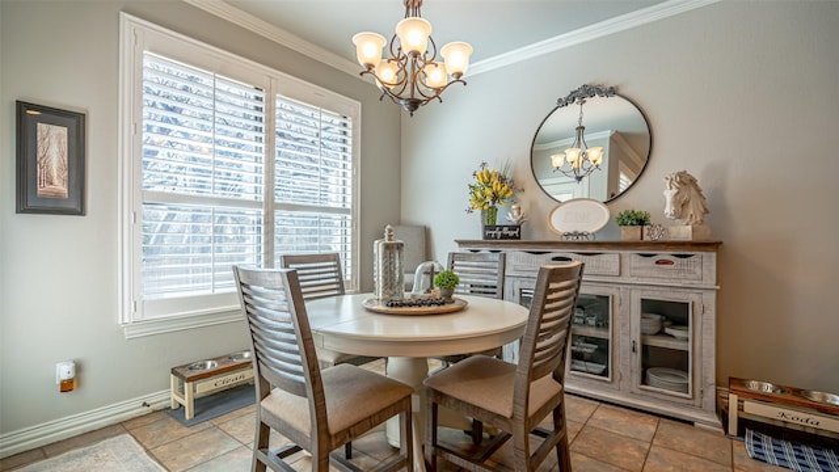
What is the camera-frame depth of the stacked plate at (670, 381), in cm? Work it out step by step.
Opposite edges: (645, 374), (689, 382)
Real size across the view ≈ 28.6 cm
Apparent size = √((689 - 645)² + (382 - 374)²) = 45 px
Focal length ≈ 380 px
Depth = focal length × real size / apparent size = 380 × 28.6 / 45 = 241.5 cm
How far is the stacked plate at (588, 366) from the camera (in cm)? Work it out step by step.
Opposite edges: (571, 364), (605, 371)
Real size across the view ≈ 25.4 cm
Apparent size = √((605 - 571)² + (371 - 364)²) = 35 px
Depth = focal length × real size / apparent size = 380 × 25.4 / 35 = 275.8 cm
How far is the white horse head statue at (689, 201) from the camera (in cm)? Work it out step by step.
Opposite edges: (686, 170), (686, 225)
Real size across the view ≈ 34.9 cm
Apparent size = 225 - 170 = 55 px
Depth = focal length × real size / apparent size = 380 × 34.9 / 55 = 241.1 cm
